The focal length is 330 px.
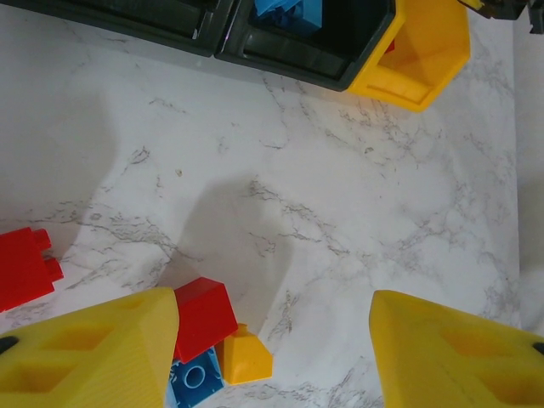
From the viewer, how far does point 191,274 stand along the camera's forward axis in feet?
0.729

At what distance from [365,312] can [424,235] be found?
134 mm

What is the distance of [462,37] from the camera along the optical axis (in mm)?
310

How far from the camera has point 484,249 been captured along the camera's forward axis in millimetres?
495

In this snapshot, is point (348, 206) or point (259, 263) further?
point (348, 206)

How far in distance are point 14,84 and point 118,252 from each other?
0.339ft

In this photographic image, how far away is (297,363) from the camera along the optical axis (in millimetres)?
273

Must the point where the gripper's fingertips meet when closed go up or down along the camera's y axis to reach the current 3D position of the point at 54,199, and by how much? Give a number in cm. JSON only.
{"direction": "up", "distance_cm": 3.1}

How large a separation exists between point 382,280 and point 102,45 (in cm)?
31.5

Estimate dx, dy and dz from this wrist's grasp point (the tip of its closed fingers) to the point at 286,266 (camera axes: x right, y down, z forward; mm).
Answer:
(12, 22, 175)

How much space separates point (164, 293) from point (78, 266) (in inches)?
4.97

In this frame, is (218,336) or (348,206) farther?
(348,206)

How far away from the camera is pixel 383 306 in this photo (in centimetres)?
8.4

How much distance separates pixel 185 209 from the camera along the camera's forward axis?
0.222m

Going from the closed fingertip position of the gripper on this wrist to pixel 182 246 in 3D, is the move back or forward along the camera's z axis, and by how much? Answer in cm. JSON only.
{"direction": "forward", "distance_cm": 12.4}

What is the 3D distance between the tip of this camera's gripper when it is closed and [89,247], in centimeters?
13.8

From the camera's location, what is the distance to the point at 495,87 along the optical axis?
545mm

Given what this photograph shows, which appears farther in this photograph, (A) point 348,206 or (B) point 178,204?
(A) point 348,206

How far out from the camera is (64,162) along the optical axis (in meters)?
0.181

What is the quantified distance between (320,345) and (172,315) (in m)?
0.229

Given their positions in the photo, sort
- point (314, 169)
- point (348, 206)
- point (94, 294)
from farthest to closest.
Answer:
point (348, 206), point (314, 169), point (94, 294)

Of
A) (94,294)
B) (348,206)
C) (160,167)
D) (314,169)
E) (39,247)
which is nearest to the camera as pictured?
(39,247)

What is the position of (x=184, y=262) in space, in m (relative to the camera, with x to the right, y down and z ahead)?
(-0.057, 0.039, 0.220)

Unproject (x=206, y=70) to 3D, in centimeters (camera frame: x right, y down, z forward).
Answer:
(-4.6, -9.4, 23.5)

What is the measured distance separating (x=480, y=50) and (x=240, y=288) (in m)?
0.536

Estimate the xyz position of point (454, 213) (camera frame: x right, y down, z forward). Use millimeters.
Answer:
(245, 15, 442)

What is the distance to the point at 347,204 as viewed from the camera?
0.316 m
